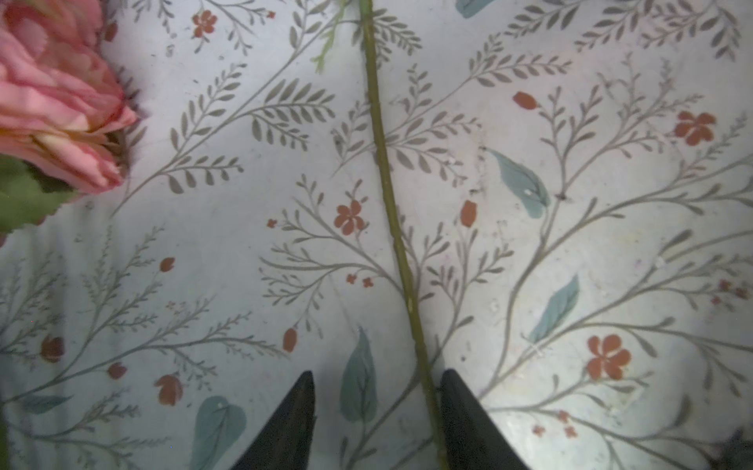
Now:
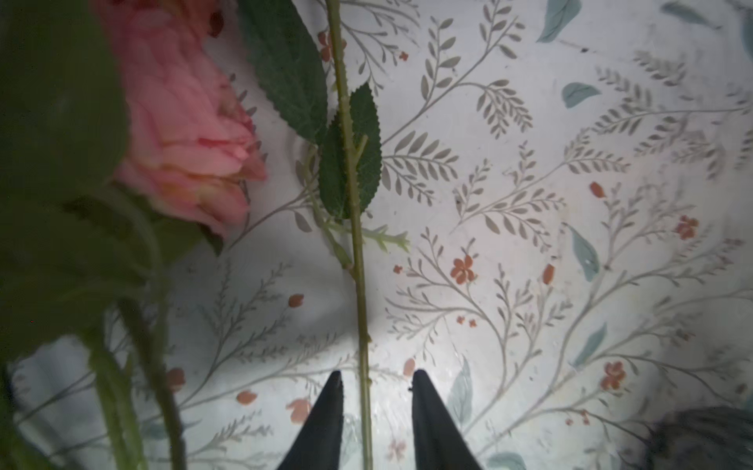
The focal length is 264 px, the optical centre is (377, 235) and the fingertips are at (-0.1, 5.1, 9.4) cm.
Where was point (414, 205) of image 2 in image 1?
[288, 152]
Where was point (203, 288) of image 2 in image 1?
[86, 257]
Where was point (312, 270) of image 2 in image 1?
[183, 231]
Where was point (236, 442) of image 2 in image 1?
[104, 423]
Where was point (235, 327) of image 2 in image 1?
[111, 294]
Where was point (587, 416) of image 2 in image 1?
[571, 423]
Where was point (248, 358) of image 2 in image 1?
[121, 327]
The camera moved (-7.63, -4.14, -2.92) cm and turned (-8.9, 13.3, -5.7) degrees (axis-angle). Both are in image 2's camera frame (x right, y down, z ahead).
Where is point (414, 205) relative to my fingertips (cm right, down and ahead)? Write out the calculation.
Same point in image 1: (288, 152)
Lens distortion: small
With the camera's turn undone = (288, 152) rotated by (8.9, -13.3, 5.7) degrees = (216, 77)
Parallax in x = 216 - 414 = -198 px
Pixels from centre = 216 - 377 = -161 px
Depth = (focal length * move right - pixels from centre * move ahead) / parallax = (264 * (-7.63) - (-161) * (-2.92)) / (-198) = (-2014.32 - 470.12) / (-198) = -2484.44 / (-198) = 12.5 cm
Right of the camera = (x - centre x) * depth / focal length = (414 - 377) * 12.5 / 264 = 1.8 cm
Down from the camera = (y - centre y) * depth / focal length = (205 - 235) * 12.5 / 264 = -1.4 cm
From the fingertips = (right, down, depth) - fingertips = (1.8, -1.4, 12.5) - (-0.1, 5.1, 9.4) = (1.9, -6.5, 3.1) cm
Would the fingertips close on that exact spot? no
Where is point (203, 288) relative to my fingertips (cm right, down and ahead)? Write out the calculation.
Same point in image 1: (86, 257)
Lens distortion: small
With the camera's turn undone = (86, 257) rotated by (8.9, -13.3, 5.7) degrees = (-104, 172)
Parallax in x = -104 - 203 = -307 px
Pixels from centre = -104 - 377 = -481 px
Depth = (focal length * move right - pixels from centre * move ahead) / parallax = (264 * (-7.63) - (-481) * (-2.92)) / (-307) = (-2014.32 - 1404.52) / (-307) = -3418.84 / (-307) = 11.1 cm
Right of the camera = (x - centre x) * depth / focal length = (203 - 377) * 11.1 / 264 = -7.3 cm
Down from the camera = (y - centre y) * depth / focal length = (288 - 235) * 11.1 / 264 = 2.2 cm
From the fingertips = (right, down, depth) - fingertips = (-7.3, 2.2, 11.1) - (-0.1, 5.1, 9.4) = (-7.2, -2.9, 1.7) cm
Would the fingertips close on that exact spot? no
